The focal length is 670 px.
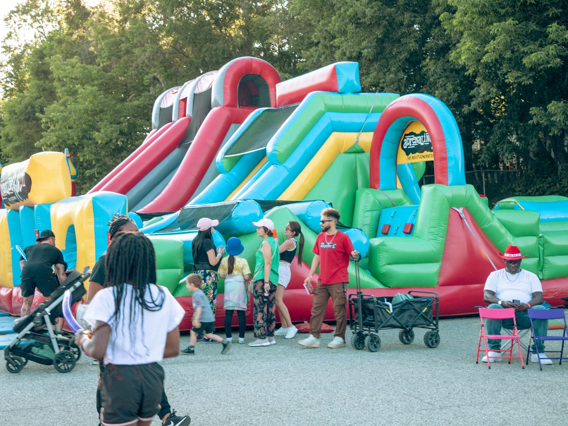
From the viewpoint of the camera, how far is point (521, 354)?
6.21 metres

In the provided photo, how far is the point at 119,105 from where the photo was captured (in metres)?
26.1

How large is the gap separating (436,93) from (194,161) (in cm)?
830

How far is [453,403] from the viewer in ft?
15.9

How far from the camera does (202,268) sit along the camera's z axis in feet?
25.6

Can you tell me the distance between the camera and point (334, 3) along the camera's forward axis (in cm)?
2095

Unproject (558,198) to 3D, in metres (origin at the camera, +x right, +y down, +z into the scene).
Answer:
(4.93, -0.26, 12.13)

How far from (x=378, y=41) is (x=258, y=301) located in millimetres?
14324

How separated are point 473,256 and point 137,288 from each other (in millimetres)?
7267

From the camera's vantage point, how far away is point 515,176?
20155 mm

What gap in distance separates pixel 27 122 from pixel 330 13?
16.0 metres

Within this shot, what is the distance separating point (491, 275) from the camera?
21.9 ft

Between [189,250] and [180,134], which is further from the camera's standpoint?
[180,134]

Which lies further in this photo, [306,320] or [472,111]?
[472,111]

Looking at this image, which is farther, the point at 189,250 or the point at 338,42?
the point at 338,42

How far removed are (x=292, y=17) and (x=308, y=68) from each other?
2879 mm

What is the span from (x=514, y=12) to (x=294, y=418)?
45.4 feet

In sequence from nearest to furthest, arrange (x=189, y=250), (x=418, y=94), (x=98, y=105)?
(x=189, y=250) → (x=418, y=94) → (x=98, y=105)

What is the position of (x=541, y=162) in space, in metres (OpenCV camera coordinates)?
(7.27, -1.42, 19.07)

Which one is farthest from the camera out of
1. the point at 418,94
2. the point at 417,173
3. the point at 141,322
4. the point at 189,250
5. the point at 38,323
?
the point at 417,173

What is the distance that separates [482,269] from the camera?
940cm

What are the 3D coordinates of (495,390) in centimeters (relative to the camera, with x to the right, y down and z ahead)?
(163, 137, 519)

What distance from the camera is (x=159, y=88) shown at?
26757 millimetres
